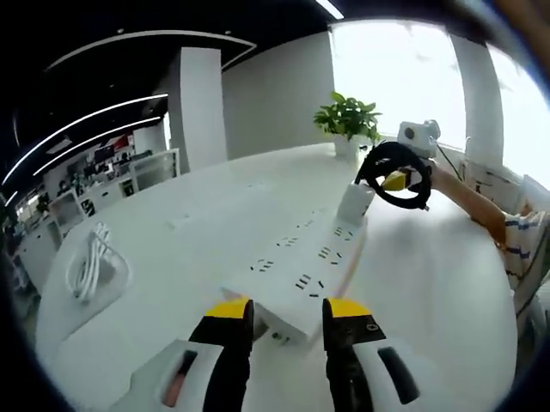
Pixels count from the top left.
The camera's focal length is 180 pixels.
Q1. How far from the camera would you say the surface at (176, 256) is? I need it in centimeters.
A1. Depth: 23.4cm.

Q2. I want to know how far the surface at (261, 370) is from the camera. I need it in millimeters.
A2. The depth is 101mm.

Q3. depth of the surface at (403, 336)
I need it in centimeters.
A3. The depth is 10.7cm.

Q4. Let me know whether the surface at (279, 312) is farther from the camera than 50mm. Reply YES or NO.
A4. YES

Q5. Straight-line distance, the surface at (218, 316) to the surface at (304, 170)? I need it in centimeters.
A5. About 62.3cm, straight-line.

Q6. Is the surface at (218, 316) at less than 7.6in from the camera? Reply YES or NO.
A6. YES

